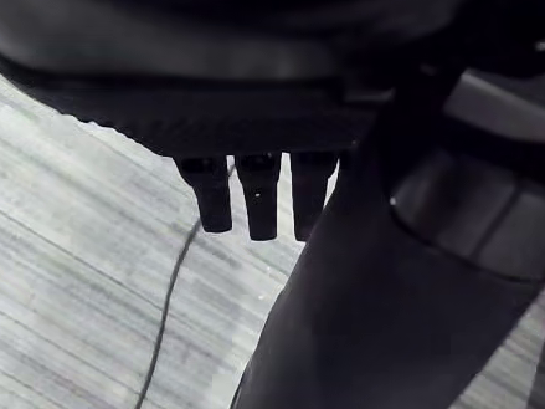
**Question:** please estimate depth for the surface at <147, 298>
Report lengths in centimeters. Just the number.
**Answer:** 56.4

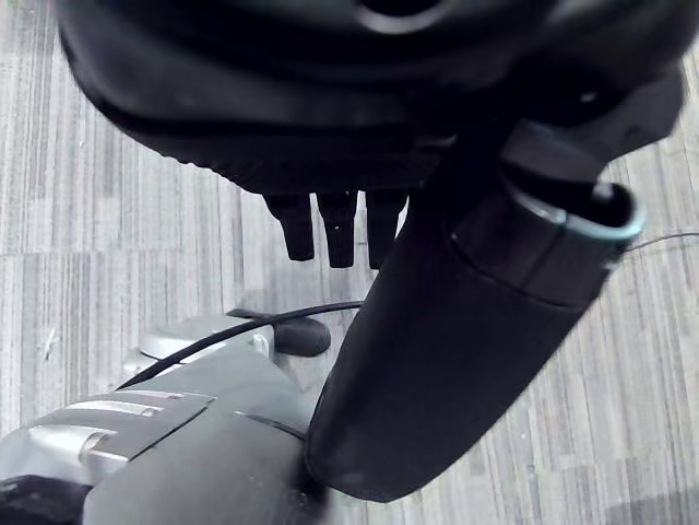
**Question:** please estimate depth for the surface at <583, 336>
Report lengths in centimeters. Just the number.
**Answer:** 73.5

